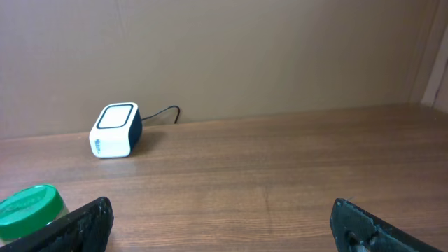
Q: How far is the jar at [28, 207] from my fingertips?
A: About 278 mm
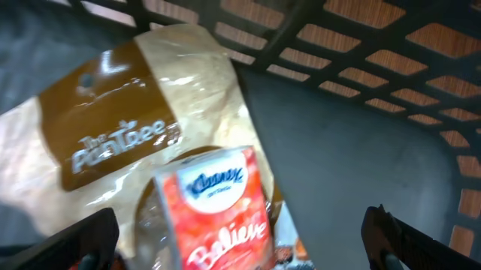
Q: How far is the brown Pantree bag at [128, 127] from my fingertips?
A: About 84 mm
